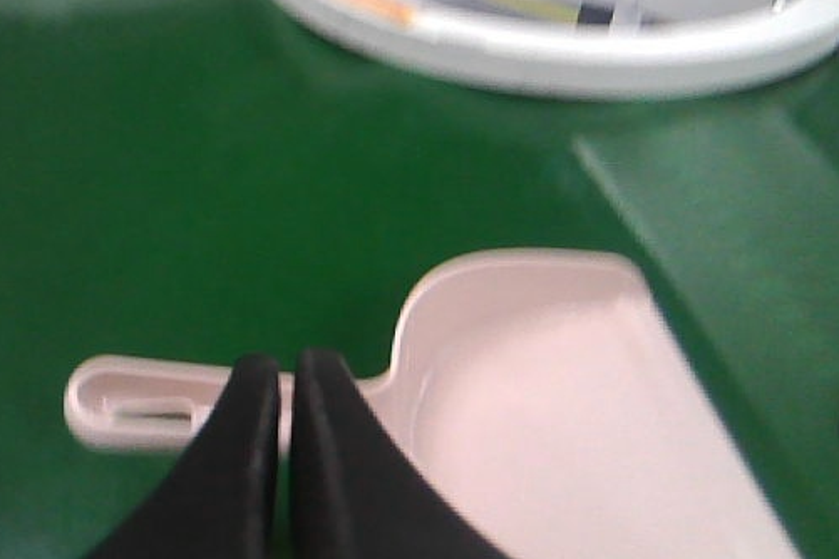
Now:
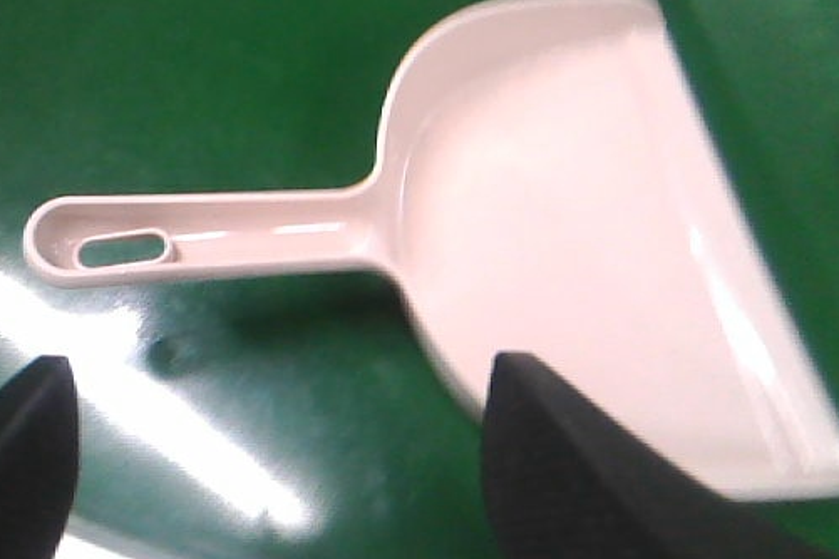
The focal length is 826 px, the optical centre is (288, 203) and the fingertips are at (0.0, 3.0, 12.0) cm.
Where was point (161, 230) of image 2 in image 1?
[191, 400]
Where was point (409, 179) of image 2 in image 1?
[424, 404]
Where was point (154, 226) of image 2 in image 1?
[185, 397]
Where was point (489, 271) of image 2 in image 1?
[503, 499]
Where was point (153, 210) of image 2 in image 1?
[186, 384]
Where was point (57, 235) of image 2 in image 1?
[98, 394]
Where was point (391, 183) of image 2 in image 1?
[405, 394]
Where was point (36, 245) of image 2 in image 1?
[79, 396]
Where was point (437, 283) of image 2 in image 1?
[455, 496]
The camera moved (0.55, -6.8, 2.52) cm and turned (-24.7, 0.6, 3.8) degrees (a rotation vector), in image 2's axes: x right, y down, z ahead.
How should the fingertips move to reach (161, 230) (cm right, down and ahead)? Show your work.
Match in image 1: (191, 400)
Lens distortion: small
Without the rotation = (191, 400) rotated by (24.7, -0.6, -3.8) degrees = (184, 45)
Shift in y = 45 − 230 = -185 px
Pixels from centre = 45 − 203 = -158 px
Depth = (focal length × move down − pixels from centre × move ahead) / shift = (826 × (-6.8) − (-158) × 2.52) / (-185) = (-5616.8 − (-398.16)) / (-185) = -5218.64 / (-185) = 28.2 cm
Right of the camera = (x − centre x) × depth / focal length = (161 − 288) × 28.2 / 826 = -4.3 cm
Down from the camera = (y − centre y) × depth / focal length = (230 − 203) × 28.2 / 826 = 0.9 cm
Offset = (right, down, depth) − fingertips = (-4.3, 0.9, 28.2) − (0.0, 3.0, 12.0) = (-4.3, -2.1, 16.2) cm
Is that point where the fingertips would close? no
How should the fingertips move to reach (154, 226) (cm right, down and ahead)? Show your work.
Match in image 1: (185, 397)
Lens distortion: small
Without the rotation = (185, 397) rotated by (24.7, -0.6, -3.8) degrees = (178, 42)
Shift in y = 42 − 226 = -184 px
Pixels from centre = 42 − 203 = -161 px
Depth = (focal length × move down − pixels from centre × move ahead) / shift = (826 × (-6.8) − (-161) × 2.52) / (-184) = (-5616.8 − (-405.72)) / (-184) = -5211.08 / (-184) = 28.3 cm
Right of the camera = (x − centre x) × depth / focal length = (154 − 288) × 28.3 / 826 = -4.6 cm
Down from the camera = (y − centre y) × depth / focal length = (226 − 203) × 28.3 / 826 = 0.8 cm
Offset = (right, down, depth) − fingertips = (-4.6, 0.8, 28.3) − (0.0, 3.0, 12.0) = (-4.6, -2.2, 16.3) cm
Is that point where the fingertips would close? no
